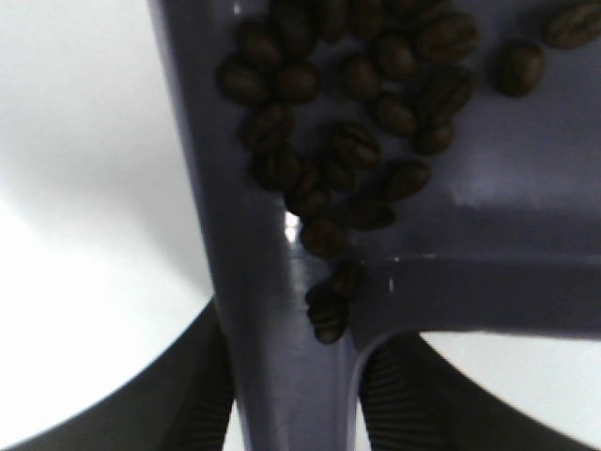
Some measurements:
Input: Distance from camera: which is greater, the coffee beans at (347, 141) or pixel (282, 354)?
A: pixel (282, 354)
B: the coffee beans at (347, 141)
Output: A: pixel (282, 354)
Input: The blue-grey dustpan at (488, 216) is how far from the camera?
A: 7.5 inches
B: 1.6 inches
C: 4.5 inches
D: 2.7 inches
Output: C: 4.5 inches
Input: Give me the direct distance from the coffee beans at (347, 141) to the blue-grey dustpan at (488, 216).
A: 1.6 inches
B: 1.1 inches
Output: A: 1.6 inches
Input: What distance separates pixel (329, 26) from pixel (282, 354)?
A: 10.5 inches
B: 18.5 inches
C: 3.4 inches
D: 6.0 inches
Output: C: 3.4 inches
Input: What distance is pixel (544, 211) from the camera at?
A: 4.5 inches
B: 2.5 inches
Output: A: 4.5 inches
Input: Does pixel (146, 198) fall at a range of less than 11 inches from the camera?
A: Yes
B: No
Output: A: Yes
